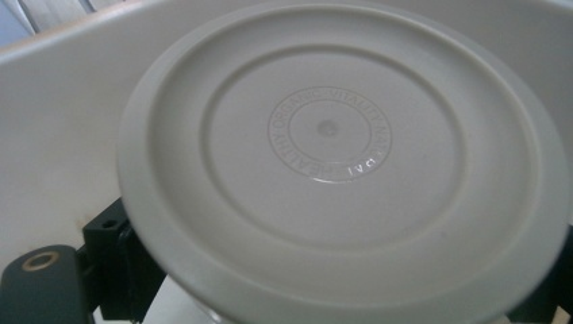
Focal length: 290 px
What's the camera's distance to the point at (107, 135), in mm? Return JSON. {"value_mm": 120}
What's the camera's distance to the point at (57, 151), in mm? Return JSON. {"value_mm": 112}
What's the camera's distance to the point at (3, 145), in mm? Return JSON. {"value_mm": 100}
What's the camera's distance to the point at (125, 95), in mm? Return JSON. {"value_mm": 114}
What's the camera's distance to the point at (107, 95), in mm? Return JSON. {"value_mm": 111}
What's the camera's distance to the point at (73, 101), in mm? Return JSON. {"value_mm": 105}
